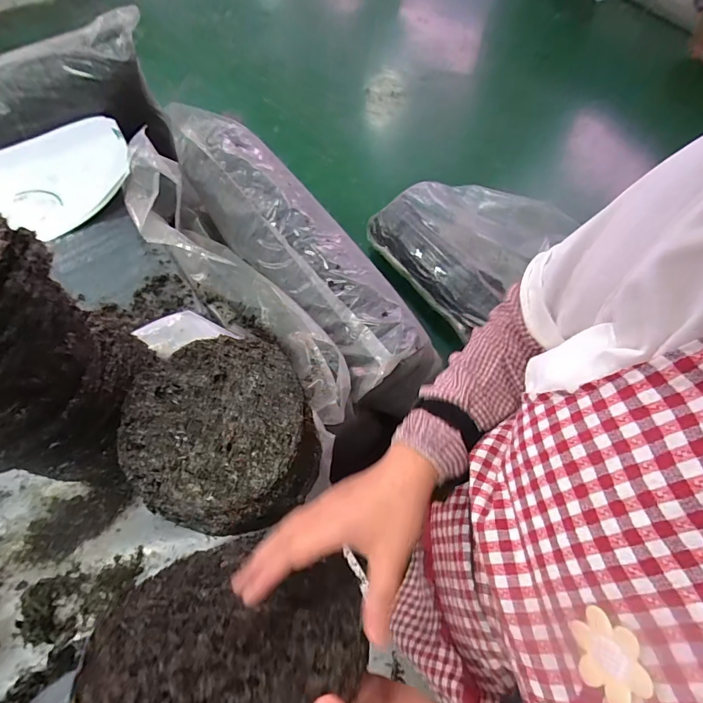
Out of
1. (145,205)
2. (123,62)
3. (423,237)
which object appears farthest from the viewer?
(423,237)

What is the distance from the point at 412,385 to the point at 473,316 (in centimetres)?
70.3

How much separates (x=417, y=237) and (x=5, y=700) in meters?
1.453

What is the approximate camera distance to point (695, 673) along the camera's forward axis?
175 mm

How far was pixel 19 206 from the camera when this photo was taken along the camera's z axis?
85.8cm

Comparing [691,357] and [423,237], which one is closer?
[691,357]

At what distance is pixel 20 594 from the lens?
1.615 feet

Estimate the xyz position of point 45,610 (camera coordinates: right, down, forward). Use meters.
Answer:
(-0.368, 0.312, 0.482)

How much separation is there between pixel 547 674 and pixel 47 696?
0.550m

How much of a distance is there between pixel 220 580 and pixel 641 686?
1.029ft

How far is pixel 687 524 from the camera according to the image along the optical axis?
0.182 m

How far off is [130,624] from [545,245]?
142.3cm

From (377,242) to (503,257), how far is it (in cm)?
46.0

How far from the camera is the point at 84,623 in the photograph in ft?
1.558

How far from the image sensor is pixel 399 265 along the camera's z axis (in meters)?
1.498

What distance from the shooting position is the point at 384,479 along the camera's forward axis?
1.103 ft

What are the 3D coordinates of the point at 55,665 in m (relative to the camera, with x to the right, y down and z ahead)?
(-0.346, 0.367, 0.468)

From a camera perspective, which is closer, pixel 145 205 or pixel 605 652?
pixel 605 652

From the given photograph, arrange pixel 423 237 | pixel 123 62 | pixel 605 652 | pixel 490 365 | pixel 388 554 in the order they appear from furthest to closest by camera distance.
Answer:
pixel 423 237 > pixel 123 62 > pixel 490 365 > pixel 388 554 > pixel 605 652

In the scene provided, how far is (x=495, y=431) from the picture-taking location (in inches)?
13.83

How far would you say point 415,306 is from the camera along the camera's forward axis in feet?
4.931

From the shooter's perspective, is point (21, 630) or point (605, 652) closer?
point (605, 652)

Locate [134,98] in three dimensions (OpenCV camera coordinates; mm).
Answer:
(-572, -666, 1054)
